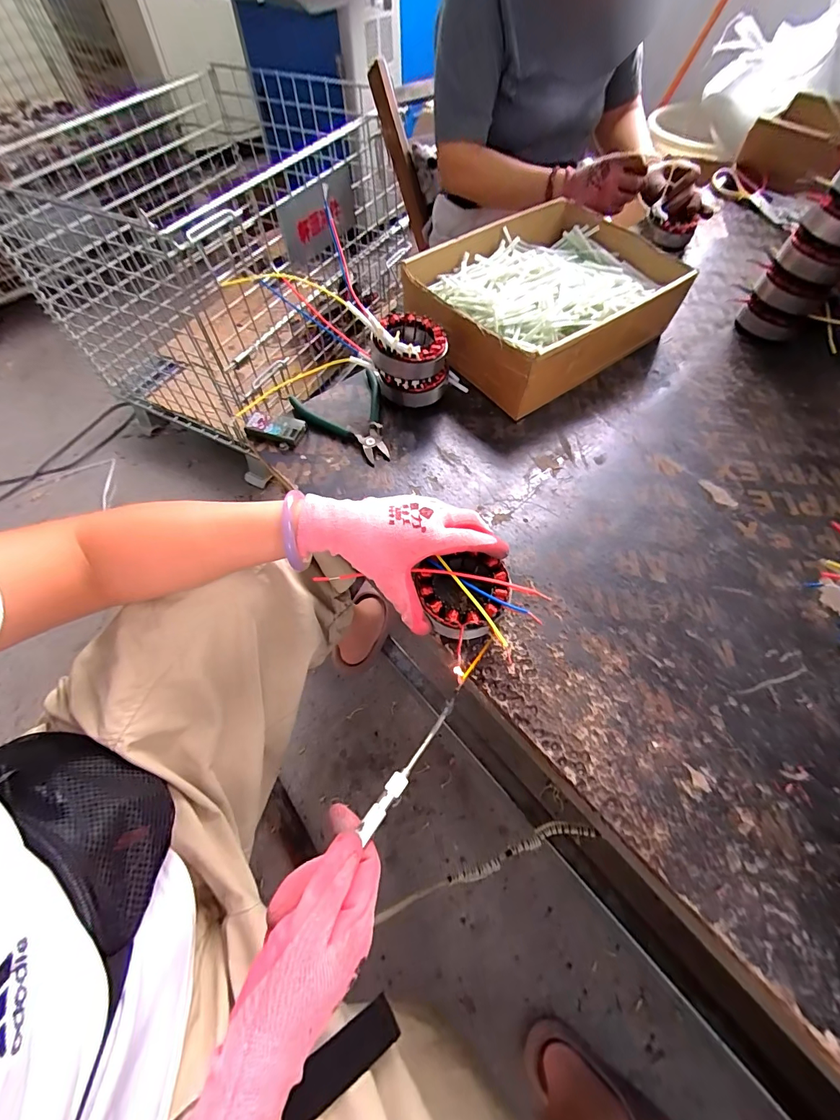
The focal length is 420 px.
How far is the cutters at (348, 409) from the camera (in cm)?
51.5
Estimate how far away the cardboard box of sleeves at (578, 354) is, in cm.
58.6
